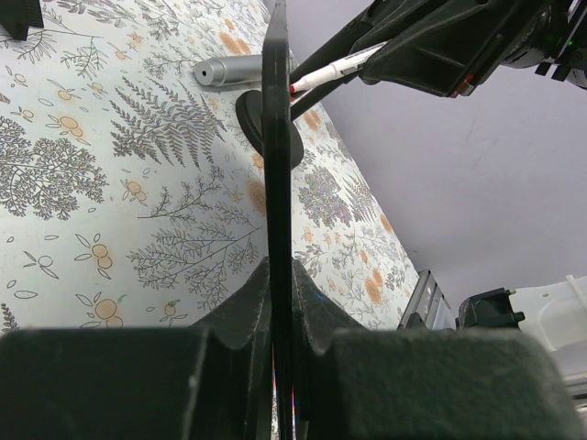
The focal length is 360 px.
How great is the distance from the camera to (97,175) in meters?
0.244

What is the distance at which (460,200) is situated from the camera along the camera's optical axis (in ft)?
2.267

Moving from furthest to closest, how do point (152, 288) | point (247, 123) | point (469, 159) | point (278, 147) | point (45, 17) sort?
1. point (469, 159)
2. point (247, 123)
3. point (45, 17)
4. point (152, 288)
5. point (278, 147)

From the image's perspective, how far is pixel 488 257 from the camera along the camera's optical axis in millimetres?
696

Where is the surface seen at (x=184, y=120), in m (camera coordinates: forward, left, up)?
(0.348, 0.098, 0.100)

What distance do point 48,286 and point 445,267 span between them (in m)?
0.712

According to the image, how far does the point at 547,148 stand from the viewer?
1.997 ft

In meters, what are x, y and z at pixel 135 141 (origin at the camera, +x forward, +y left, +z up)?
(0.285, 0.120, 0.065)

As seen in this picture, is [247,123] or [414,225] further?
[414,225]

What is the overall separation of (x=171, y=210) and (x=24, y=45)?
149 millimetres

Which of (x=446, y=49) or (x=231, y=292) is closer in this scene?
(x=446, y=49)

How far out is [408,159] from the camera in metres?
0.716

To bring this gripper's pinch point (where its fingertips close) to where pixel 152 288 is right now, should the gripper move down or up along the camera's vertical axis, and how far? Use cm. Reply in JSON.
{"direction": "down", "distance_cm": 2.5}

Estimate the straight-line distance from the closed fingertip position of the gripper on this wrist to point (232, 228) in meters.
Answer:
0.187

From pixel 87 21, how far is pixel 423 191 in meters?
0.616

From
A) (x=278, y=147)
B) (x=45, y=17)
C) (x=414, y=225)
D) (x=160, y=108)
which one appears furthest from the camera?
(x=414, y=225)

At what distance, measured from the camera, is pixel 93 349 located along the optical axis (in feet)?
0.106

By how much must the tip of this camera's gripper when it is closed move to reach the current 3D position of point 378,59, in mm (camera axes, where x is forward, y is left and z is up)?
(73, -59, 120)

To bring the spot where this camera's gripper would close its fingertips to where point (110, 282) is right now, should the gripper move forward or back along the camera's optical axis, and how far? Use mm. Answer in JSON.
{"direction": "forward", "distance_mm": 68}

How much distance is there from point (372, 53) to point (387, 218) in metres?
0.566

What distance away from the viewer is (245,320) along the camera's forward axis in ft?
0.277

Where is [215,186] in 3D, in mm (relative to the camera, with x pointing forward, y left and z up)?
(339, 66, 35)

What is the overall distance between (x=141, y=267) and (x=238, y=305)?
0.546 feet

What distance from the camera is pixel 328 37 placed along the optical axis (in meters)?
0.737

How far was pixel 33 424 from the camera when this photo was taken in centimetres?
2.8

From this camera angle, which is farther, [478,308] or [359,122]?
[359,122]

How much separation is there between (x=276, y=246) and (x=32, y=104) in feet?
0.761
